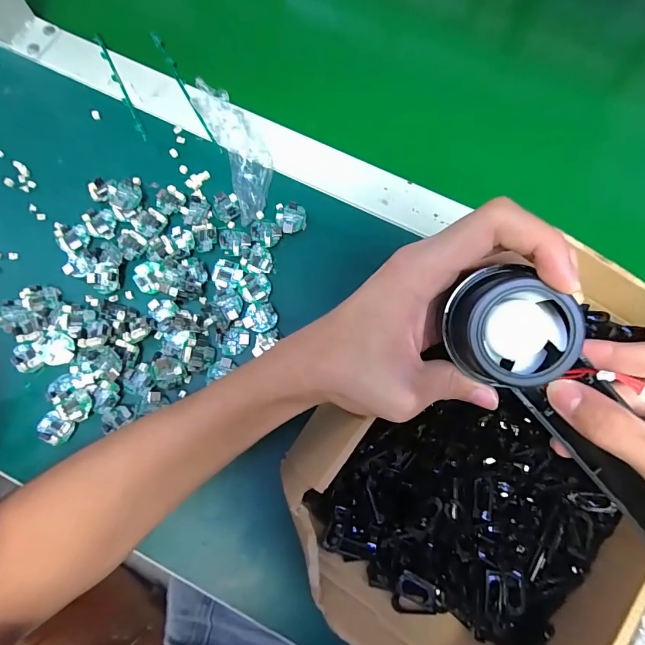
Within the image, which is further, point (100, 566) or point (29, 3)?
point (29, 3)

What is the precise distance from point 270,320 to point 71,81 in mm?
290

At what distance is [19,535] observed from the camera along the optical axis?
210 millimetres

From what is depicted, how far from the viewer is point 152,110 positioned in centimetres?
35.7

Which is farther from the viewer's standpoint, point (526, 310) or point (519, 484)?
point (519, 484)

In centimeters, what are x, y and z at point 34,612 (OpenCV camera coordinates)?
(-15.5, 15.6, 21.8)

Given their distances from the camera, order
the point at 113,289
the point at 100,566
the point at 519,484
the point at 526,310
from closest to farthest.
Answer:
the point at 526,310 < the point at 100,566 < the point at 519,484 < the point at 113,289

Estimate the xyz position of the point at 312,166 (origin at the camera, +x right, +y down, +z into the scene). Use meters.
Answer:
(-0.009, -0.134, 0.349)

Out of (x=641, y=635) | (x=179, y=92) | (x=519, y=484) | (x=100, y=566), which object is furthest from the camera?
(x=179, y=92)

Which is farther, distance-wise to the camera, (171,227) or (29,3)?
(29,3)

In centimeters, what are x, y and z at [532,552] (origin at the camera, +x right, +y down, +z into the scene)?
(12.8, 14.0, 24.7)

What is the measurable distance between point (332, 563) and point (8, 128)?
17.36 inches

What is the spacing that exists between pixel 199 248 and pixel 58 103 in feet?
0.649

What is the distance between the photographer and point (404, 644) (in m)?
0.231

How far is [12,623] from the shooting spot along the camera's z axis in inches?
8.39

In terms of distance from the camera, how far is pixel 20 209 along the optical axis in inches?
12.98

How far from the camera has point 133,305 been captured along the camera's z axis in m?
0.314

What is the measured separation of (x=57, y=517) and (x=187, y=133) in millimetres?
303

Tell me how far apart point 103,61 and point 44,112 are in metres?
0.070

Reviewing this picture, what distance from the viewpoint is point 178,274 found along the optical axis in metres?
0.305

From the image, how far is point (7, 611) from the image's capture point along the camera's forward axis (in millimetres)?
210

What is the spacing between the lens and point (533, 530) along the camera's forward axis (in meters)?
0.251

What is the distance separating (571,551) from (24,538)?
0.307 m
